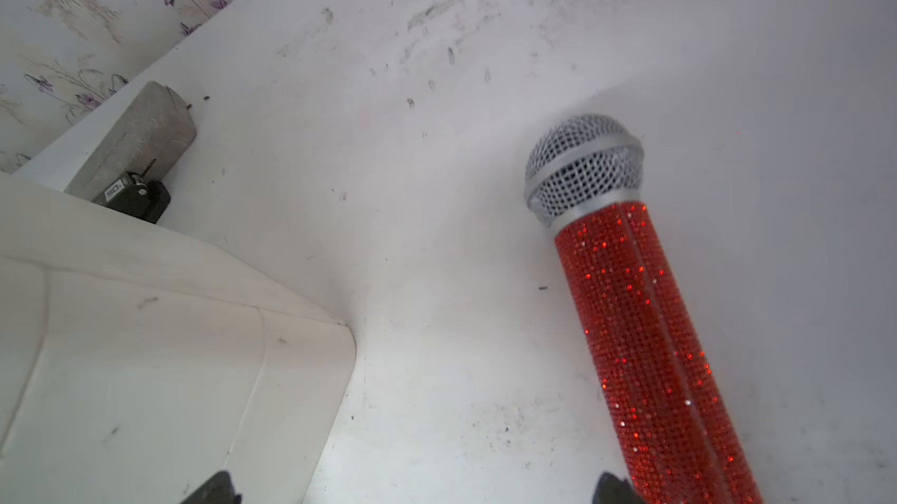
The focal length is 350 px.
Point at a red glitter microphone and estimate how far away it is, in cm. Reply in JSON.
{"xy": [691, 474], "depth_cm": 12.6}
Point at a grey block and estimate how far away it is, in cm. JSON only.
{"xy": [150, 134], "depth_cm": 32.9}
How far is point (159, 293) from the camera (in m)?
0.123
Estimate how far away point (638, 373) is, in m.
0.138
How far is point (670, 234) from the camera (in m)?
0.173
